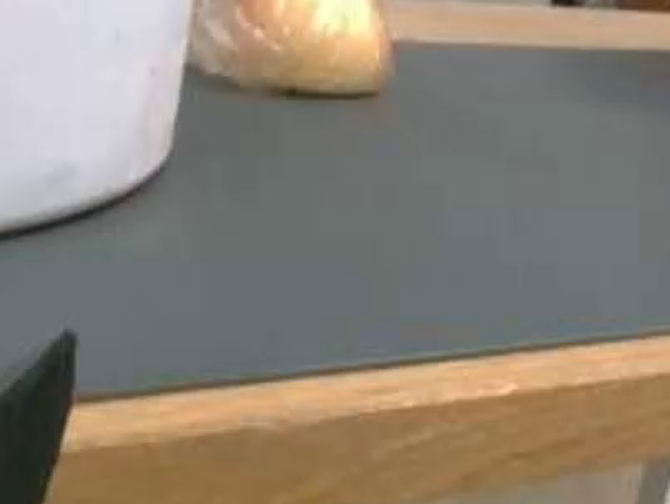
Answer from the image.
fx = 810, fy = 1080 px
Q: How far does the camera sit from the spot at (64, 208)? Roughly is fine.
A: 0.28 m
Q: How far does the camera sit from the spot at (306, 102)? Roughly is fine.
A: 0.45 m
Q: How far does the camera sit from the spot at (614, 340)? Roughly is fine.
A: 0.27 m
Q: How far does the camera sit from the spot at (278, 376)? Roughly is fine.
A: 0.23 m
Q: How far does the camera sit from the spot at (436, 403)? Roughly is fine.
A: 0.24 m
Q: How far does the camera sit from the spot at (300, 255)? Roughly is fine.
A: 0.29 m
